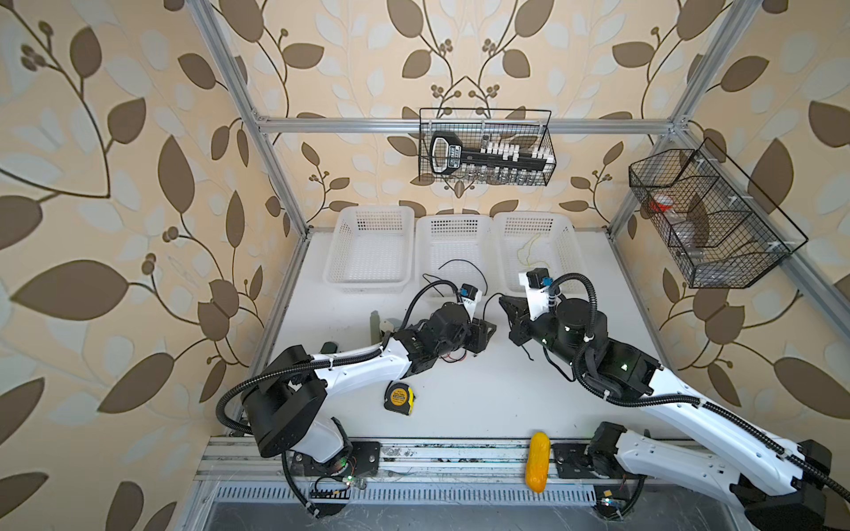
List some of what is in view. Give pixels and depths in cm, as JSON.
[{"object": "black socket tool set", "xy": [448, 155], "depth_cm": 85.6}, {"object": "red white item in basket", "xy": [662, 203], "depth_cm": 81.5}, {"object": "yellow corn toy", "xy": [538, 451], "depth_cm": 73.4}, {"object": "yellow black tape measure", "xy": [399, 398], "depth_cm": 81.3}, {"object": "side black wire basket", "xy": [702, 207], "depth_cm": 80.9}, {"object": "back black wire basket", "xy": [457, 146], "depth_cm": 83.4}]
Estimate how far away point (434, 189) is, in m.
1.121
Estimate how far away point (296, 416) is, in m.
0.422
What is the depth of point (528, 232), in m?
1.162
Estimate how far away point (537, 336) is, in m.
0.582
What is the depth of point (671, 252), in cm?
75.7
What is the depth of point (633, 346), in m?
0.511
